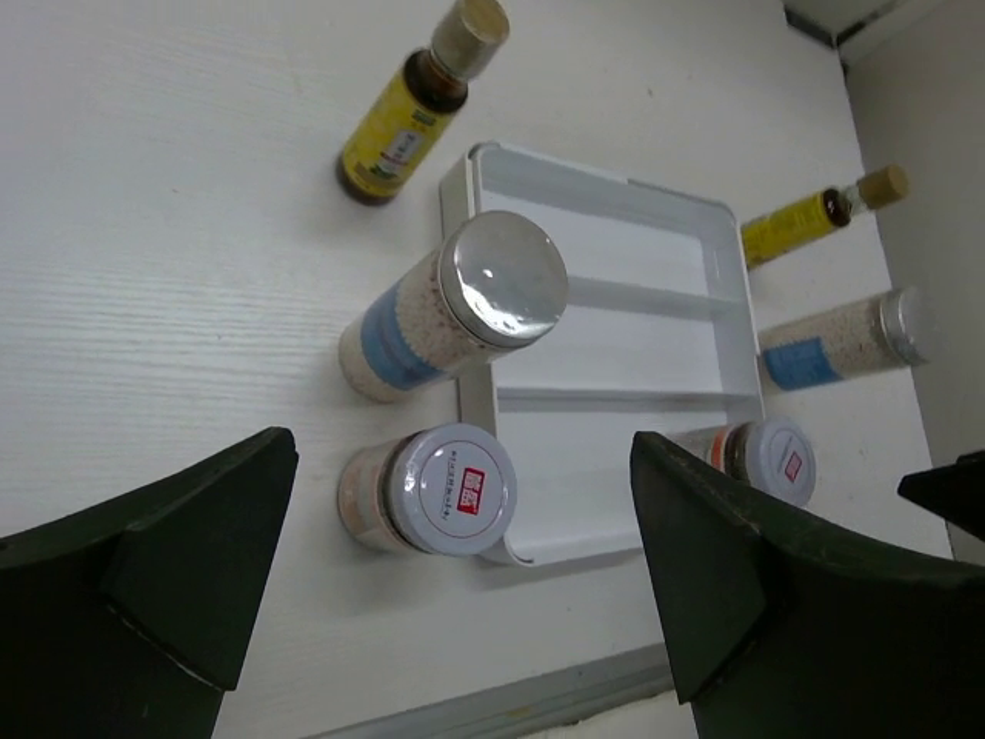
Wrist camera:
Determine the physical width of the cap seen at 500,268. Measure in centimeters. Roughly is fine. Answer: 6 centimeters
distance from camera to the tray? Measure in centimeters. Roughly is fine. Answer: 49 centimeters
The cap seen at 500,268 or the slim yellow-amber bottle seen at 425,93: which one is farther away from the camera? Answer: the slim yellow-amber bottle
